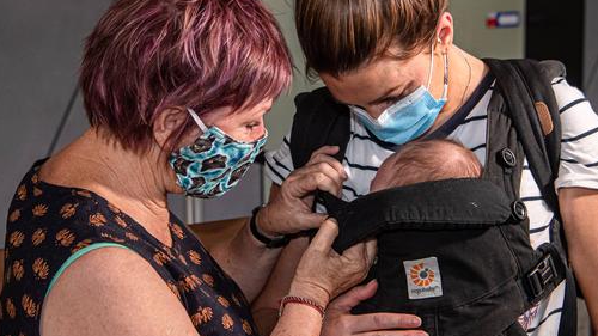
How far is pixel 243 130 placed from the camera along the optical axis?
149 cm

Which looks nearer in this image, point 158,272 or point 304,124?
point 158,272

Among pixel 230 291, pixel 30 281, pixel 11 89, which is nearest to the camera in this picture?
pixel 30 281

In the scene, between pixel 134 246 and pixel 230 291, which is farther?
pixel 230 291

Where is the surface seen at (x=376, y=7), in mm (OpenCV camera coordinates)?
(125, -259, 1459)

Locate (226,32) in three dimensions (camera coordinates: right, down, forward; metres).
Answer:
(-0.11, -0.21, 1.39)

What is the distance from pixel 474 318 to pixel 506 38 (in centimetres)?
338

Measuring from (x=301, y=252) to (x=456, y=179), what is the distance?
0.47 meters

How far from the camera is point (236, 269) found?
1.89 meters

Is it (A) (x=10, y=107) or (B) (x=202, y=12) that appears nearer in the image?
(B) (x=202, y=12)

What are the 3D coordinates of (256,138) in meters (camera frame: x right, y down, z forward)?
(-0.07, -0.05, 1.52)

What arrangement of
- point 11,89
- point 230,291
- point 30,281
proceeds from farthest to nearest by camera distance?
point 11,89 → point 230,291 → point 30,281

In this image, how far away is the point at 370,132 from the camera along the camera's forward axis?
1.70 metres

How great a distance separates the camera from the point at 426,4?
4.91ft

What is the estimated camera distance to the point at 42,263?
130 centimetres

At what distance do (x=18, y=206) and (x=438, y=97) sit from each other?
739 mm

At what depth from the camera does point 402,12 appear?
147cm

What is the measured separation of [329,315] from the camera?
5.31ft

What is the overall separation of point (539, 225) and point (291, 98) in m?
2.08

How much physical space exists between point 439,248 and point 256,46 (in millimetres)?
449

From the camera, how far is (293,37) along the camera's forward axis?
3553 millimetres

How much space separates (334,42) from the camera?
1481mm

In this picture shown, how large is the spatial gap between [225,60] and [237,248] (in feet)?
2.02
